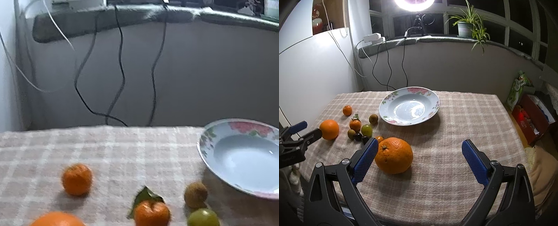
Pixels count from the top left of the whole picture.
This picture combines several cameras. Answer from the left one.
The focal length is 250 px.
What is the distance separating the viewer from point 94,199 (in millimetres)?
281

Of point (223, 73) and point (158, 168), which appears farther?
point (223, 73)

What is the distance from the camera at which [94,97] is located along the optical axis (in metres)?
0.69

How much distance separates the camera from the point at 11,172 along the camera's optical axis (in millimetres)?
324

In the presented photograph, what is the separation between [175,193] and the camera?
0.946 ft

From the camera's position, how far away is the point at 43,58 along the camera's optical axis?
65.0 cm

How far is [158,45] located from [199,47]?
4.44 inches

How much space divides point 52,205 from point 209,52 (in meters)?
0.56

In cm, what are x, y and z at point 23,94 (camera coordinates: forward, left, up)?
(67.2, 33.4, 6.7)

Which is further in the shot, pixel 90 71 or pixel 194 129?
pixel 90 71

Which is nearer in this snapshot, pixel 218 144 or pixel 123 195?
pixel 123 195

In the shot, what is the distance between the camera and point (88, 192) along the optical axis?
11.43 inches

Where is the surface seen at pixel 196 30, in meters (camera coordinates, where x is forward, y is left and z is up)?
(0.628, -0.144, 0.228)

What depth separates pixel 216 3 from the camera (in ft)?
4.23

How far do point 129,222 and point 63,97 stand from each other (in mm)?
521

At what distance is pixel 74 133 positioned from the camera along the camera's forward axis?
0.41 metres

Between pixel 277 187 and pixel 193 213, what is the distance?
139mm
